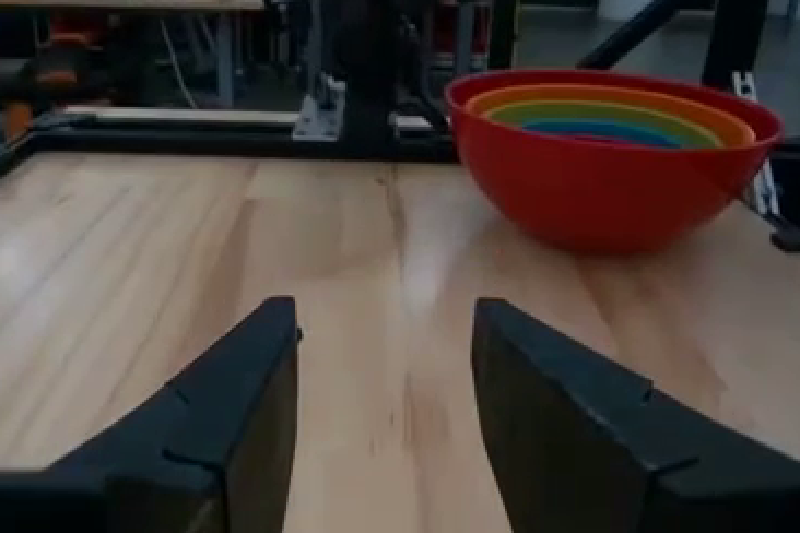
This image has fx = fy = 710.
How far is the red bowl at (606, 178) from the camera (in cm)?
50.8
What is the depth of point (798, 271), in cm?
54.7
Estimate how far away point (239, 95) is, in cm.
344.9
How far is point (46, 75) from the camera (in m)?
2.84
